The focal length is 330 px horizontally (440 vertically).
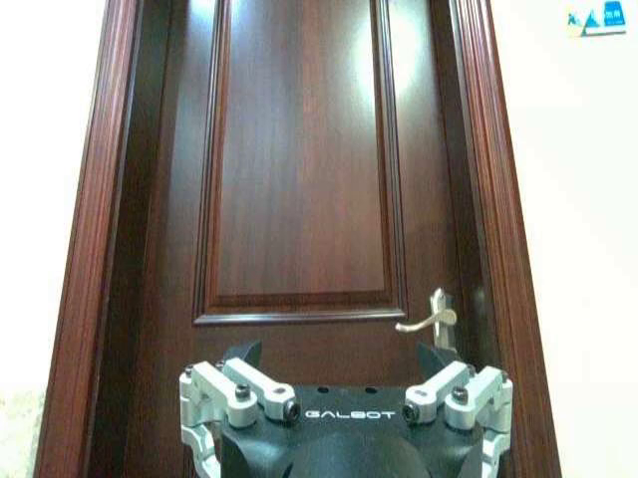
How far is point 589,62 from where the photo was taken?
0.668 metres

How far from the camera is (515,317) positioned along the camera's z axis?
1.824ft

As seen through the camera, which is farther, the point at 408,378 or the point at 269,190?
the point at 269,190

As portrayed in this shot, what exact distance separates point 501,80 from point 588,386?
1.483 ft

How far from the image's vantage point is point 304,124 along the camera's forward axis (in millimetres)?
772

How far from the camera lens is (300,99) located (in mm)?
788

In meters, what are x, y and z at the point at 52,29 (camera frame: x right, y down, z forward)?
(-0.660, -0.389, 0.778)

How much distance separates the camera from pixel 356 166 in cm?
74.6

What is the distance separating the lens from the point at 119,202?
0.620m

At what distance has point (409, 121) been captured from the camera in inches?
30.28

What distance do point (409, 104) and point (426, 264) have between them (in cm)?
30.0

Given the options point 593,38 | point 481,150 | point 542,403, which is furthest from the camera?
point 593,38

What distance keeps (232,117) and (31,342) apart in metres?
0.532

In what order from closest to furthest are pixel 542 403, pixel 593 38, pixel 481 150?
1. pixel 542 403
2. pixel 481 150
3. pixel 593 38

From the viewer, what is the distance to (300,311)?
674 millimetres

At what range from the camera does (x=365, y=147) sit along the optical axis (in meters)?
0.757

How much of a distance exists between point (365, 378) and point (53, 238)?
26.78 inches

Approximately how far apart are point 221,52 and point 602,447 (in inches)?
38.92

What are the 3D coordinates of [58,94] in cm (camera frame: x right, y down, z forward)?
(-61.6, -25.9, 74.1)

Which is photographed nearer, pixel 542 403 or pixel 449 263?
pixel 542 403

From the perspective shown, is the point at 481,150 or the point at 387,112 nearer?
the point at 481,150

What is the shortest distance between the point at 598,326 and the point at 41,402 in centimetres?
99.7

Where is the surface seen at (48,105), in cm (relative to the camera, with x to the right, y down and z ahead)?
(-63.4, -23.8, 73.5)
